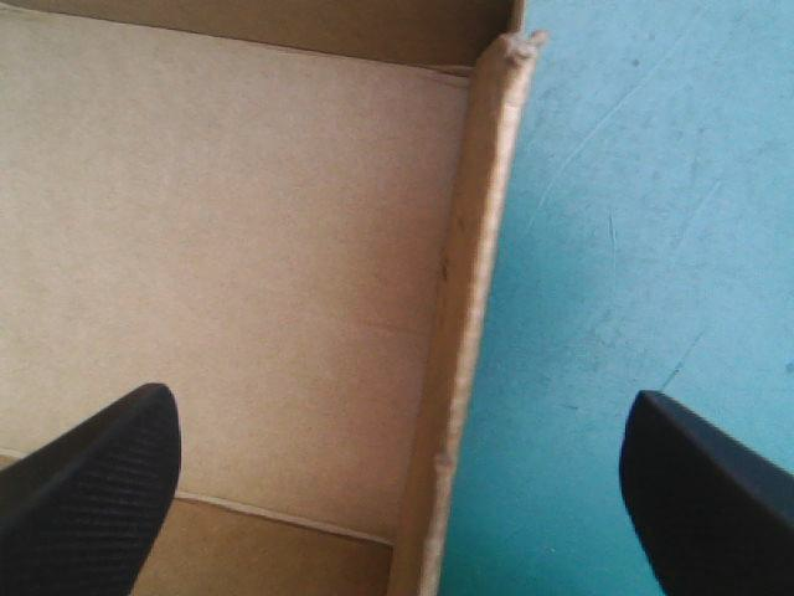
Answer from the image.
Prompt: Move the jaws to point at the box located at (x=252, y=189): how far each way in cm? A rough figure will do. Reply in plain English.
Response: To line the gripper up with the box, it should move 5 centimetres to the left and 2 centimetres up.

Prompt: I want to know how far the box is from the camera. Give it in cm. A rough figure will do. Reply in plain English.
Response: From the viewpoint of this photo, the box is 22 centimetres away.

